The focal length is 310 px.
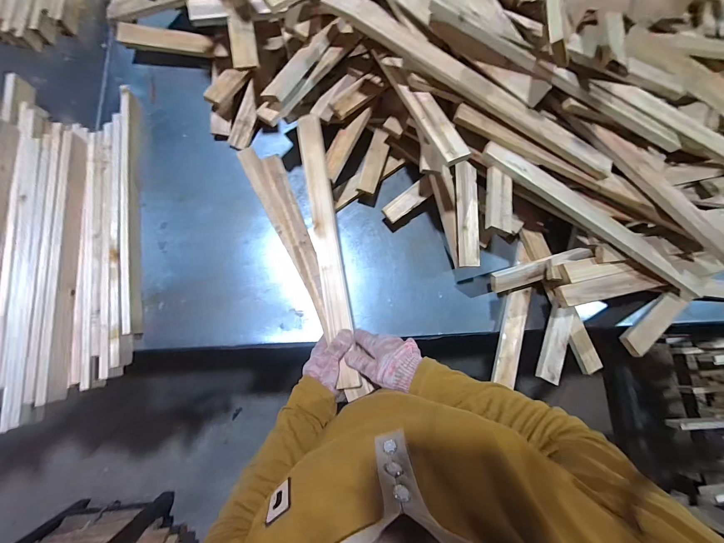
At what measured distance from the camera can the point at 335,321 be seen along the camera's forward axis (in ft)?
1.66

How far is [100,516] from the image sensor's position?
3.490ft

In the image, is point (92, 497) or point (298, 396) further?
point (92, 497)

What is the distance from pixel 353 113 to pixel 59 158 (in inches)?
21.67

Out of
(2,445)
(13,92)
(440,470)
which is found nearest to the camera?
(440,470)

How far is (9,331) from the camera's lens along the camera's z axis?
49.2 cm

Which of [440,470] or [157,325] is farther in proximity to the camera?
[157,325]

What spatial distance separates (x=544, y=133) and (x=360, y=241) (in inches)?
15.02

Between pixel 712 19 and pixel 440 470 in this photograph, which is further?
pixel 712 19

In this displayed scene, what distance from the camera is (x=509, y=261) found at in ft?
2.15

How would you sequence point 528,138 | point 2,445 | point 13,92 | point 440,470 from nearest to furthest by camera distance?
point 440,470
point 528,138
point 13,92
point 2,445

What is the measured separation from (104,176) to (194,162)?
0.538ft

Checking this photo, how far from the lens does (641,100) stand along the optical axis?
1.801ft

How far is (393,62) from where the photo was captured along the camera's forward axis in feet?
1.83

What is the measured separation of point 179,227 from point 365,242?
15.31 inches

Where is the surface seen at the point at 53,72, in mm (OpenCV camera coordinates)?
(-729, -469, 720)

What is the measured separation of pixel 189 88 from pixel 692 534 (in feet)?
3.19

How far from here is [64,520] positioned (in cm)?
102.7

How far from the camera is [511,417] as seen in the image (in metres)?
0.38

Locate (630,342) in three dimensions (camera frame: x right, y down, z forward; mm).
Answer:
(476, 126, 541)

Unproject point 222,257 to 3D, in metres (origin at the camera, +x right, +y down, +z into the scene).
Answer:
(-0.290, -0.029, 0.633)

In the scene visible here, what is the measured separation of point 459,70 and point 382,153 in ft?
0.67

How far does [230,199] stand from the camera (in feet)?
2.09
